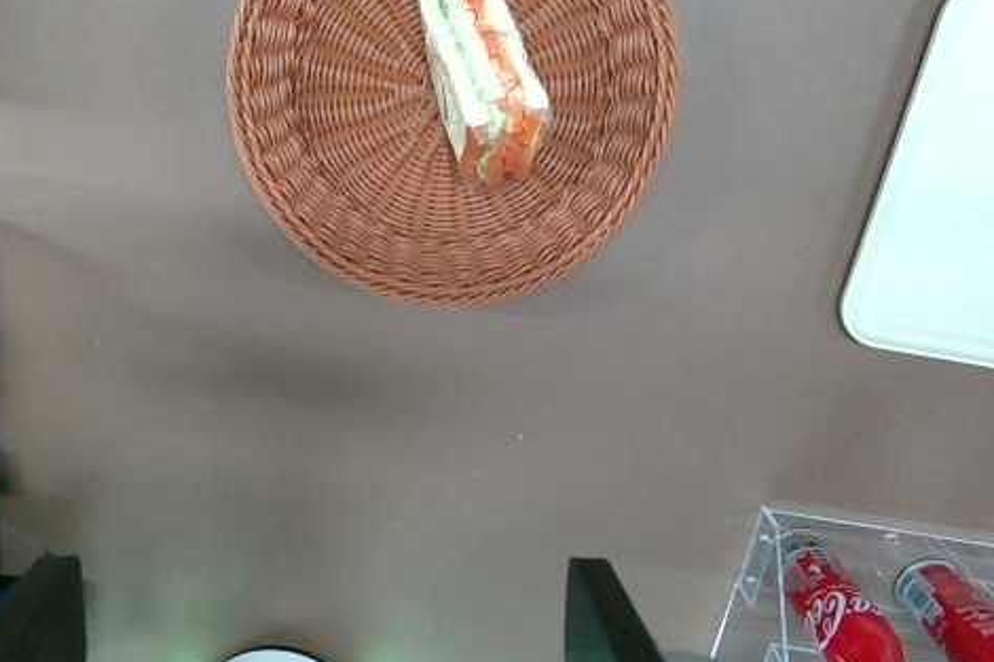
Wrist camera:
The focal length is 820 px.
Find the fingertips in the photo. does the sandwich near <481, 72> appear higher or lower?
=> higher
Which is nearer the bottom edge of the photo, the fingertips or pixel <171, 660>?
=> pixel <171, 660>
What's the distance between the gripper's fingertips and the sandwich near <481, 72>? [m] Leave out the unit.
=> 0.366
